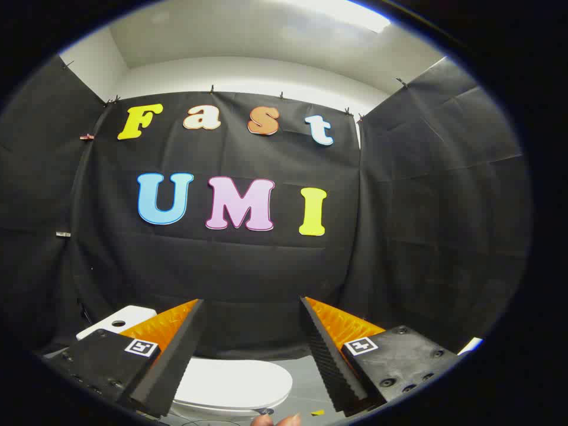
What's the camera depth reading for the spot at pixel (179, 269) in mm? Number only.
838
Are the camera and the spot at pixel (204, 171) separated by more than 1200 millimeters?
No
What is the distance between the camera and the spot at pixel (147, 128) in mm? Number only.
905
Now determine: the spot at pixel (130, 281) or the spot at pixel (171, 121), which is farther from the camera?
spot at pixel (171, 121)
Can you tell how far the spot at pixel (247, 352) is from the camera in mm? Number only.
934
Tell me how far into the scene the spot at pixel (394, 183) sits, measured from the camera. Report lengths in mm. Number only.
1006
